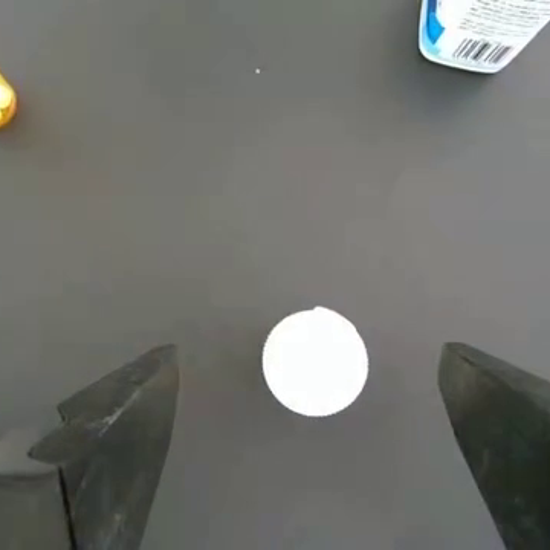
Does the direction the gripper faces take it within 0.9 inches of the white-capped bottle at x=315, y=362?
yes

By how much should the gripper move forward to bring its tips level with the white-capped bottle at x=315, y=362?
about 1.6 centimetres

